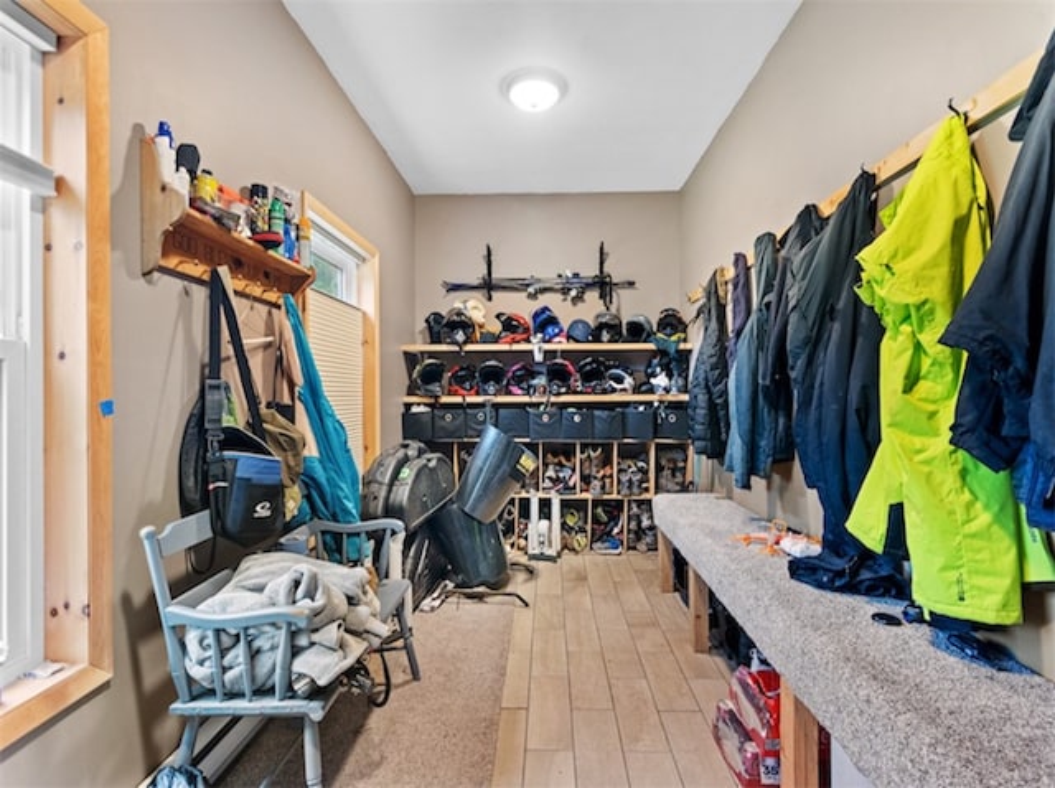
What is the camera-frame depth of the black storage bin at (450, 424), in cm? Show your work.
Edge pixels: (448, 407), (448, 440)
True span across the line of sight ≈ 25.8 cm
Span in pixels = 440 - 407 = 33 px
Focal length ≈ 480 px
Distance = focal length × true span / span in pixels = 480 × 25.8 / 33 = 375.3 cm
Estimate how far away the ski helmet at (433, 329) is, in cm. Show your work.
Edge pixels: (435, 311), (433, 344)
True span across the line of sight ≈ 27.2 cm
Span in pixels = √((435 - 433)² + (344 - 311)²) = 33 px
Distance = focal length × true span / span in pixels = 480 × 27.2 / 33 = 395.6 cm
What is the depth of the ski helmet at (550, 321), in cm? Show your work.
Edge pixels: (547, 305), (547, 342)
True span across the line of sight ≈ 30.3 cm
Span in pixels = 342 - 305 = 37 px
Distance = focal length × true span / span in pixels = 480 × 30.3 / 37 = 393.1 cm
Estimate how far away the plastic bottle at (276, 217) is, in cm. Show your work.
Edge pixels: (277, 197), (277, 234)
True span across the line of sight ≈ 14.9 cm
Span in pixels = 234 - 197 = 37 px
Distance = focal length × true span / span in pixels = 480 × 14.9 / 37 = 193.3 cm
